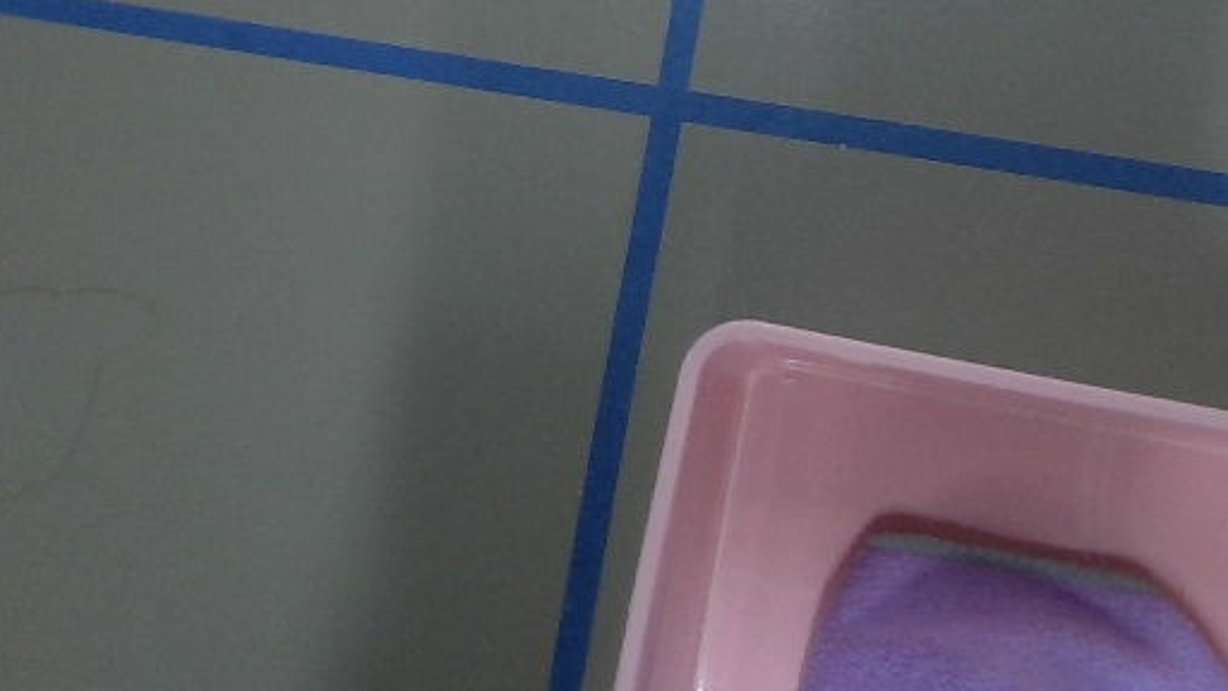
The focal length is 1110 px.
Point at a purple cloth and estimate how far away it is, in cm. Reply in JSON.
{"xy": [965, 665], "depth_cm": 29.6}
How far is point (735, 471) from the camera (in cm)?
33.7
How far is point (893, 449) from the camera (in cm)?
33.5
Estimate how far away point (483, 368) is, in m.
0.35
